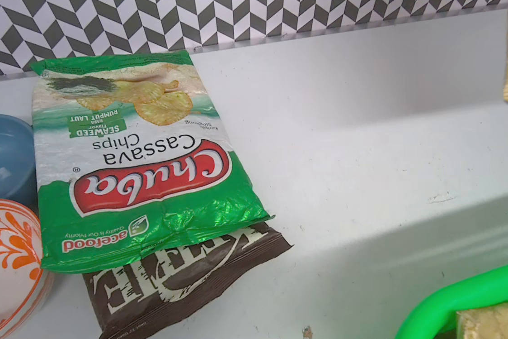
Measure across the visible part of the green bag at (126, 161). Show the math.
Actual size ≈ 19.3 cm
Edge pixels: (36, 167), (235, 155)
Size in the image = √((235 - 36)² + (167 - 155)²) = 199 px
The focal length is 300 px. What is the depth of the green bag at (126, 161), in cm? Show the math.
Depth = focal length × actual size / size in the image = 300 × 19.3 / 199 = 29.1 cm
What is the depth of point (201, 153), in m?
0.312
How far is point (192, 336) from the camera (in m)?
0.270
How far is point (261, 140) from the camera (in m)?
0.373
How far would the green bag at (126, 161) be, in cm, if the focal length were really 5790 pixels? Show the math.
Depth = focal length × actual size / size in the image = 5790 × 19.3 / 199 = 561.5 cm
